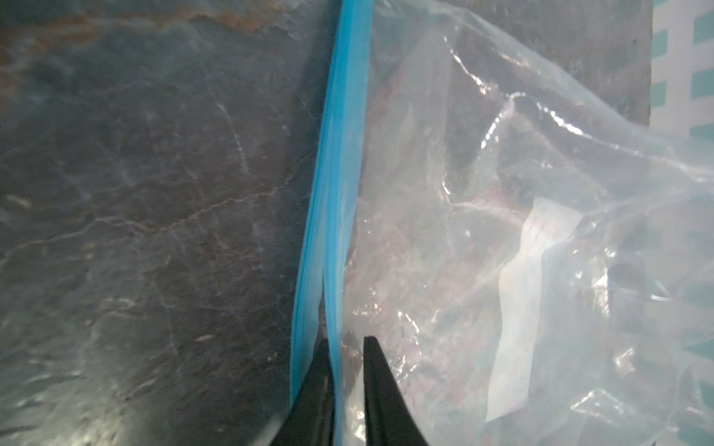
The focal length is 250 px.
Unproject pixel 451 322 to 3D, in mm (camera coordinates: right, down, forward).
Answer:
(56, 56, 137)

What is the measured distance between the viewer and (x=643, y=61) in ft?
0.929

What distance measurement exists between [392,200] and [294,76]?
0.205 feet

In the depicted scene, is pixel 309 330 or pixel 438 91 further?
pixel 438 91

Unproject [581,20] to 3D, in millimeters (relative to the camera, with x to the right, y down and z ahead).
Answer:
(187, -146, 202)

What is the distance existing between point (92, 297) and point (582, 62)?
0.325 meters

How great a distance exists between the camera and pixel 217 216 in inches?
3.22

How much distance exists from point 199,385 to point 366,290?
67mm

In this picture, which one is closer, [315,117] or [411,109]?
[315,117]

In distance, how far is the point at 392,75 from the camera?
0.111 meters

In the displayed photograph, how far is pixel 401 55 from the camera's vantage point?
113mm

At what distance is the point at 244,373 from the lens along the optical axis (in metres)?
0.087

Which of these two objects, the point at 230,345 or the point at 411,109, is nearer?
the point at 230,345

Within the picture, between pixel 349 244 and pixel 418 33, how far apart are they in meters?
0.097

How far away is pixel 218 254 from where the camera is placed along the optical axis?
0.082 m

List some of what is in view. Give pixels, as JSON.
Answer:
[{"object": "zipper", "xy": [335, 154]}]

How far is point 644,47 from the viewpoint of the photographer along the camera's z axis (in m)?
0.284

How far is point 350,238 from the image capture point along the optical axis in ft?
0.345
